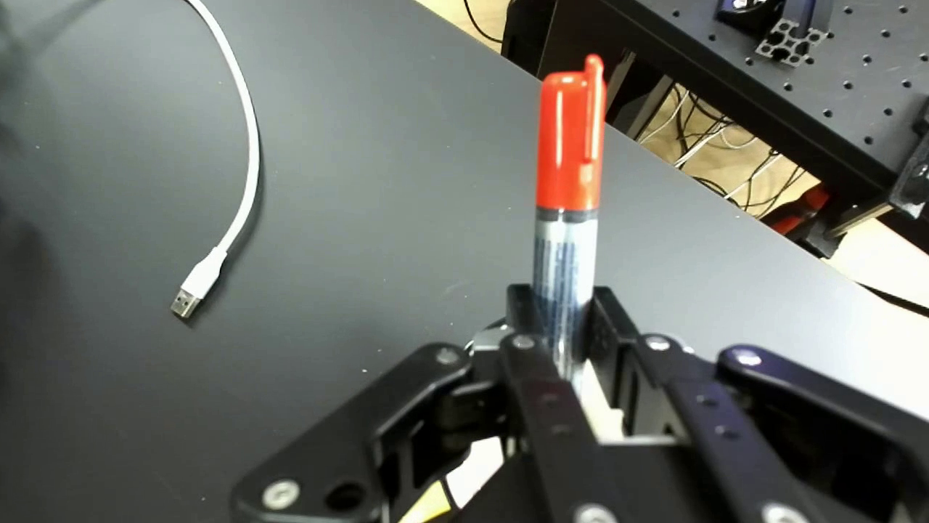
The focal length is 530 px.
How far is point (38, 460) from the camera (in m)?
0.261
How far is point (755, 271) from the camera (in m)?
0.312
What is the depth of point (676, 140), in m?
1.219
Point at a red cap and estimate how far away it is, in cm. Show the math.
Location: (572, 111)
Edge pixels: (567, 209), (575, 72)
Span in the image = sqrt((575 - 567)^2 + (209 - 72)^2) = 137 px
True span ≈ 3.6 cm
Depth = focal length * true span / span in the image = 530 * 3.6 / 137 = 13.9 cm
